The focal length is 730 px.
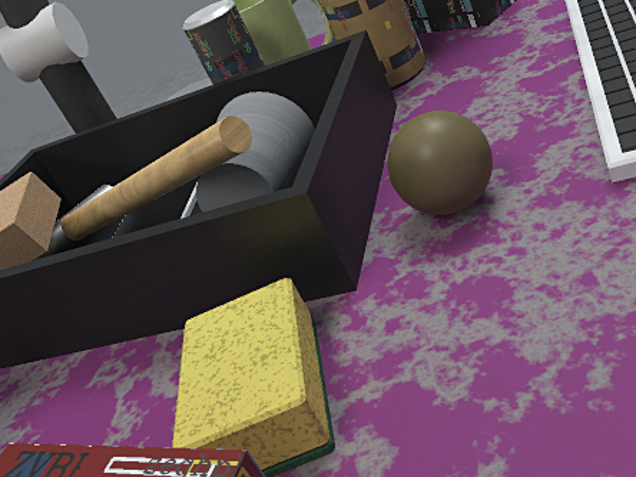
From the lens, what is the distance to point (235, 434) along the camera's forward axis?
0.34 meters

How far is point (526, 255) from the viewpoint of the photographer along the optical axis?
0.41 meters

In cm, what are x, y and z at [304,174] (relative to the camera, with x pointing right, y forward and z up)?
(-0.8, 43.6, 3.9)

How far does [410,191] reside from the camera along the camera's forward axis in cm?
44.9

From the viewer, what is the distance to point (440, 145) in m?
0.43

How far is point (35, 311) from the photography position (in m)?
0.52

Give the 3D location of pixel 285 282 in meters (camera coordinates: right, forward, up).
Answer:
(-0.018, 0.420, -0.025)

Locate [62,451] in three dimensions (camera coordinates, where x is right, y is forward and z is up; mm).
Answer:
(-106, 310, -89)

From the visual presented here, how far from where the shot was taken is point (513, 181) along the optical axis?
0.48 metres

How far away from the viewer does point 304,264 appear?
0.45 metres

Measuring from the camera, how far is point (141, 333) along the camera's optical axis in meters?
0.51

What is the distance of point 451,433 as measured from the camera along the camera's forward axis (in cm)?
33.3
